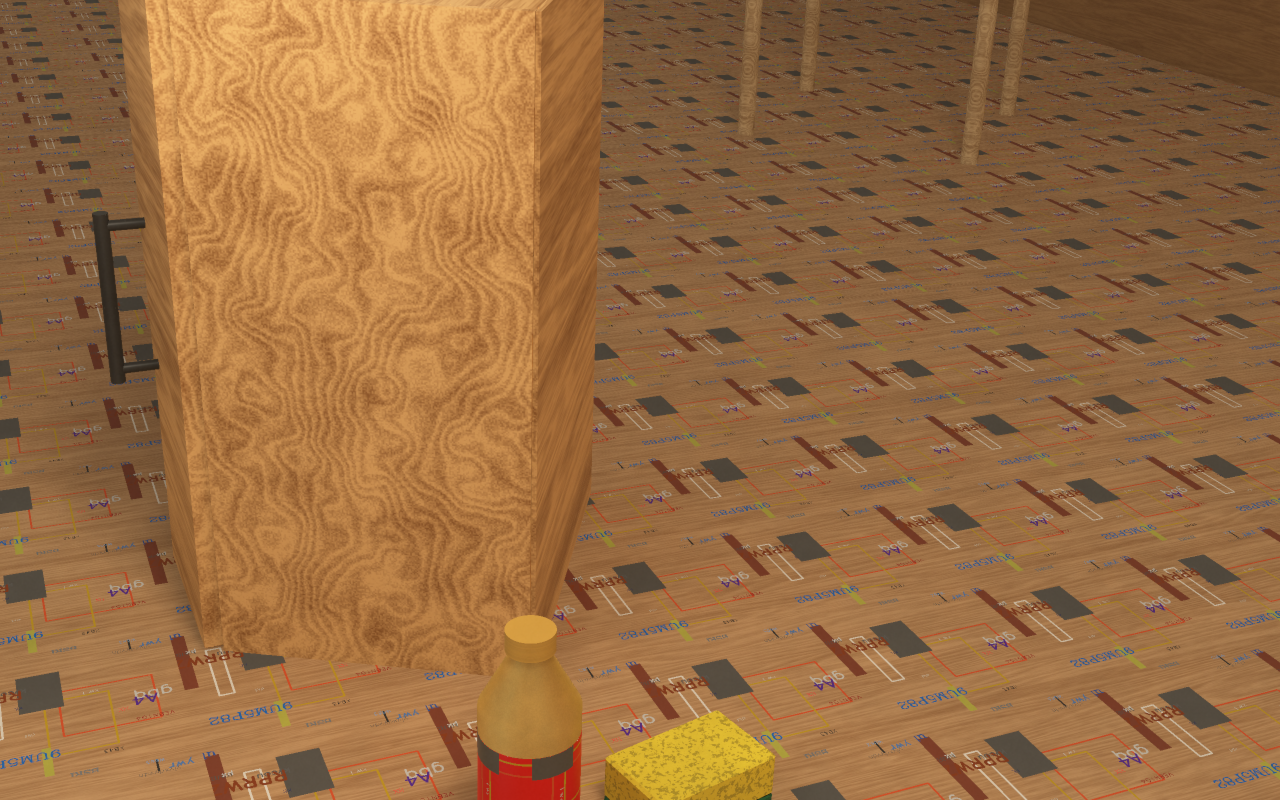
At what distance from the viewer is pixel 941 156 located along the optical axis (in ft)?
8.293

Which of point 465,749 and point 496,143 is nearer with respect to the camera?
point 496,143

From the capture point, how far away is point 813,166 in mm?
2442

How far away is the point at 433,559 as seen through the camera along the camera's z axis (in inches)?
43.00

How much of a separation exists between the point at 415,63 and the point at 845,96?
205.7 cm

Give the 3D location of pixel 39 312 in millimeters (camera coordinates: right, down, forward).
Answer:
(-682, -99, 1750)

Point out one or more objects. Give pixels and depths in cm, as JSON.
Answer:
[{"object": "bottle", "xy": [529, 720], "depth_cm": 87.4}]

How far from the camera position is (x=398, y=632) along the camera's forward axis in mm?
1120

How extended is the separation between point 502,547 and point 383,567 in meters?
0.090

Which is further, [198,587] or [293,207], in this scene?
[198,587]

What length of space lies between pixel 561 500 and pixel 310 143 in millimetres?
359

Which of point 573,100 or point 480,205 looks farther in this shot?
point 573,100

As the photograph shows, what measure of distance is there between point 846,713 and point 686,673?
121 millimetres

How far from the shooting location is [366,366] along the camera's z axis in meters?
1.037

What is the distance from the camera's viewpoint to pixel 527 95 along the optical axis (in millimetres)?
950

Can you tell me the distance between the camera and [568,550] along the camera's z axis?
1267 millimetres

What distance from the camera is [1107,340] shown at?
5.881 ft

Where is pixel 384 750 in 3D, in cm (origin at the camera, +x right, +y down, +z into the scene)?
(-17.3, 23.7, 104.2)
